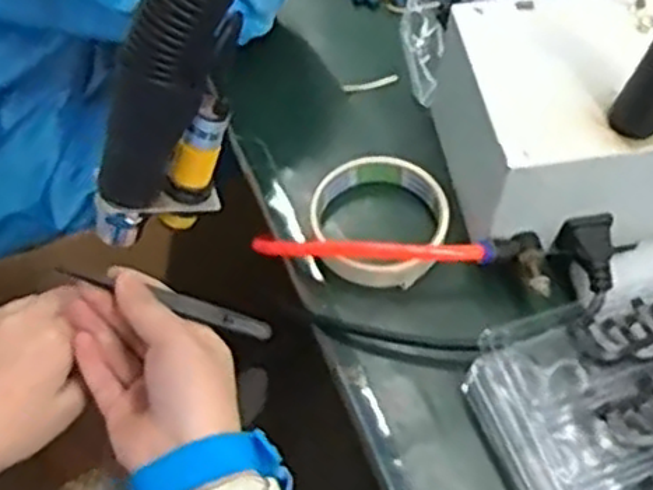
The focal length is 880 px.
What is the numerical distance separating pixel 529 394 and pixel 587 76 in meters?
0.18

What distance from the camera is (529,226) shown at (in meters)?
0.52

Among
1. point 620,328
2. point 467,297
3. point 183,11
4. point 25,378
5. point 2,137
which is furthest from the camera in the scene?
point 2,137

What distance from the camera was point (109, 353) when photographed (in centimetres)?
44.5

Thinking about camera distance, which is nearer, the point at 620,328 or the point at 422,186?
the point at 620,328

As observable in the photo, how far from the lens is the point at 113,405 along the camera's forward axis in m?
0.44

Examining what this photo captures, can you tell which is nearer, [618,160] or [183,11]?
[183,11]

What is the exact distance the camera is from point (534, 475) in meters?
0.46

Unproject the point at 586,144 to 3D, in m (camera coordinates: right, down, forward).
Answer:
(0.140, -0.054, 0.473)

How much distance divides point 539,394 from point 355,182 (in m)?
0.19

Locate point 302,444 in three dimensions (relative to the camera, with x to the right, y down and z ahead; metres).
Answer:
(-0.027, 0.224, 0.984)

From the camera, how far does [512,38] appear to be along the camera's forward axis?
1.690 ft

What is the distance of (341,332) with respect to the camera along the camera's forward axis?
0.51m

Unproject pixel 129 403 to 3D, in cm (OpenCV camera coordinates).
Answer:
(-9.8, 7.8, 43.2)

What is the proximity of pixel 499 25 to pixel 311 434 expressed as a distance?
589mm

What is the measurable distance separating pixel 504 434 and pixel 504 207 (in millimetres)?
125

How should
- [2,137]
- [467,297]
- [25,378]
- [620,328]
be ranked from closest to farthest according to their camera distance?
[25,378]
[620,328]
[467,297]
[2,137]

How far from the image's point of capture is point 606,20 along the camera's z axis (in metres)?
0.52

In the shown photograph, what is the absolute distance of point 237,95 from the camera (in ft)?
2.03

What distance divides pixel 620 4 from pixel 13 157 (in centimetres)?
47.2

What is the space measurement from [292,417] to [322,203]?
486 mm

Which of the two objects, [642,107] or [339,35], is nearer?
[642,107]

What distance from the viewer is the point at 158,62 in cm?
32.3
